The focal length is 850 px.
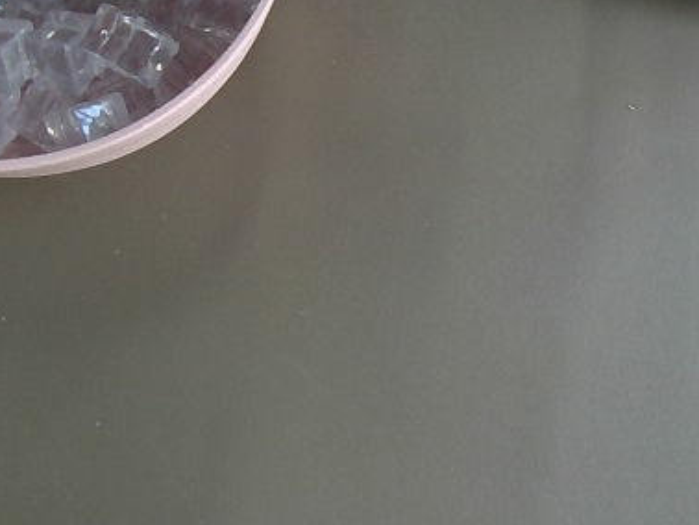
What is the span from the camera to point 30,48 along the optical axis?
1.022 ft

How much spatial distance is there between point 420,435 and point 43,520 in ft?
0.500

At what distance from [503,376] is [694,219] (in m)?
0.111

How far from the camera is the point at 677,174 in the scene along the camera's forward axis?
1.231ft

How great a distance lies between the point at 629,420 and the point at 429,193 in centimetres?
12.8

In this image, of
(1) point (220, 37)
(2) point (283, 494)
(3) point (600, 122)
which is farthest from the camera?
(3) point (600, 122)

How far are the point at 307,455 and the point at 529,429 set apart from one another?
0.092m

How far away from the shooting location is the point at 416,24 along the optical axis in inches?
14.94

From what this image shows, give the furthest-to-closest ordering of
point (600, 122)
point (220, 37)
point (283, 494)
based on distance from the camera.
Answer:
point (600, 122), point (283, 494), point (220, 37)

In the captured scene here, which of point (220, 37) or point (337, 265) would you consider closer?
point (220, 37)

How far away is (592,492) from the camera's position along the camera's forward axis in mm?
354

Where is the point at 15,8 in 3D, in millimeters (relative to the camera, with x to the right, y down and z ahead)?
(-122, -93, 315)

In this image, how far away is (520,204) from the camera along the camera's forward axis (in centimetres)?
37.0

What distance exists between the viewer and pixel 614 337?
0.364 meters

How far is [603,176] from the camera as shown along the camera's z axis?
0.374 m

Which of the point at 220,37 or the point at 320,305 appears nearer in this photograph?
the point at 220,37

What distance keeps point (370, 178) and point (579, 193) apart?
0.092 m

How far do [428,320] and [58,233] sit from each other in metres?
0.158

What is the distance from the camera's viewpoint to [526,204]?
370 mm

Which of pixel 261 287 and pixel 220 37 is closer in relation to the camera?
pixel 220 37

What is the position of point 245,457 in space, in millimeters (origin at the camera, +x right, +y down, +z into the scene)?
(-42, 79, 350)

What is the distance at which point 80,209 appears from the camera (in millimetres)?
361

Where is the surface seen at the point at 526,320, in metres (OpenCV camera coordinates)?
(0.075, 0.025, 0.363)
